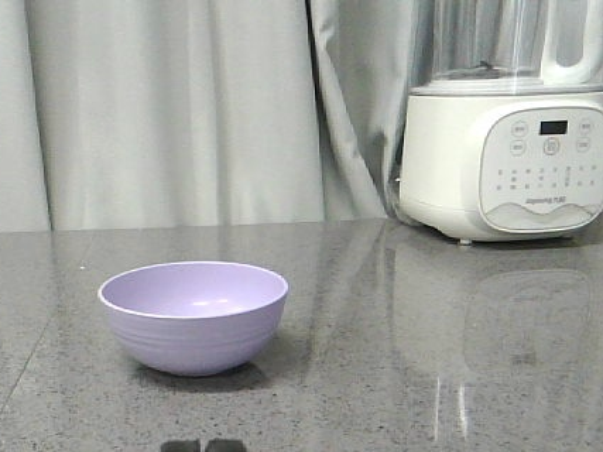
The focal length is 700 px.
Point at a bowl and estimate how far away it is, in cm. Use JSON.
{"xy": [191, 318], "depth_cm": 43.6}
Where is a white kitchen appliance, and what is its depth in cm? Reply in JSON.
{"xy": [507, 144], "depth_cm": 74.8}
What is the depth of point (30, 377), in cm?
50.3
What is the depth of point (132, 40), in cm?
90.9
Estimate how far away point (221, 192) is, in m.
0.982
